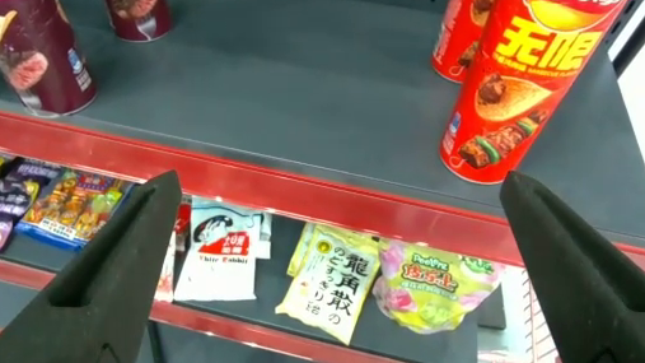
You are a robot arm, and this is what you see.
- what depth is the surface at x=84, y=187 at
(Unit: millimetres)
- 790 mm.
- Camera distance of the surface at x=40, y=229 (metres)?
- 0.734 m.
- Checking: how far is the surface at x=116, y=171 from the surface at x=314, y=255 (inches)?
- 16.7 in.
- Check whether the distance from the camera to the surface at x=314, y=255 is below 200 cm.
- Yes.
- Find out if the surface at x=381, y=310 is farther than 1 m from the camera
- No.
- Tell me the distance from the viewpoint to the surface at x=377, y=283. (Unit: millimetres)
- 703 mm.
